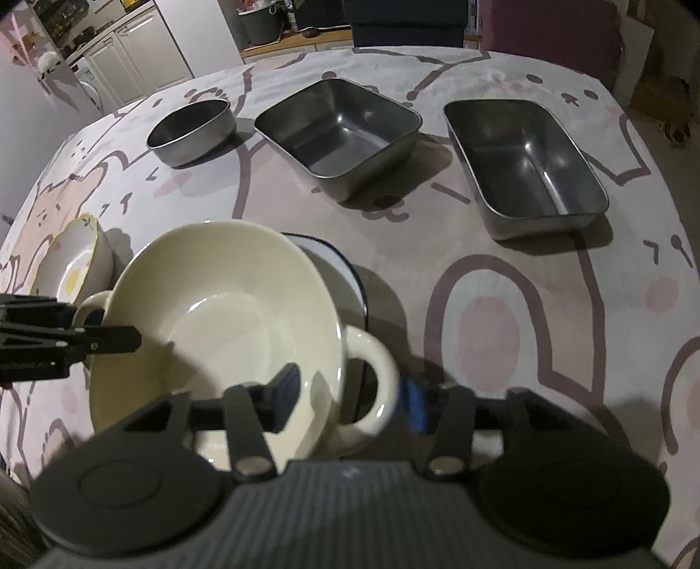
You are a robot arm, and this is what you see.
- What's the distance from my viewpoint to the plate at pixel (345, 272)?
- 18.7 centimetres.
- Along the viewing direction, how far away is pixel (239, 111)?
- 35.9 centimetres.
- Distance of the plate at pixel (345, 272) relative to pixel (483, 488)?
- 14.9 centimetres.
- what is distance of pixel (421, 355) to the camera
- 20.1 centimetres.
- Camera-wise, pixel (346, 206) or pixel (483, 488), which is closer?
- Pixel (483, 488).
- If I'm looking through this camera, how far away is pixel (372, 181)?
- 25.2 centimetres.
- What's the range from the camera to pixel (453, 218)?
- 23.8 centimetres.
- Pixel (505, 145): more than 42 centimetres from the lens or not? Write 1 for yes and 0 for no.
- 0
